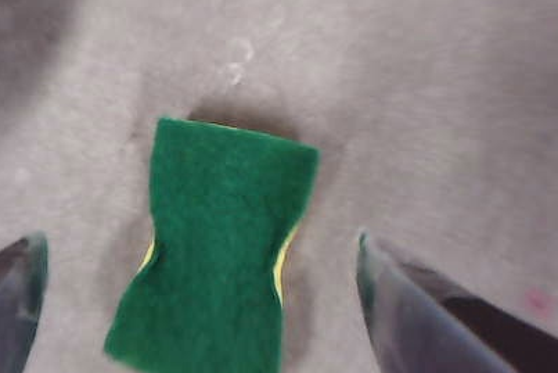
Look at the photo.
* **offset to the sponge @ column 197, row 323, gripper frame (m; use signs: + is right and down and forward):** -0.002, 0.084, 0.080
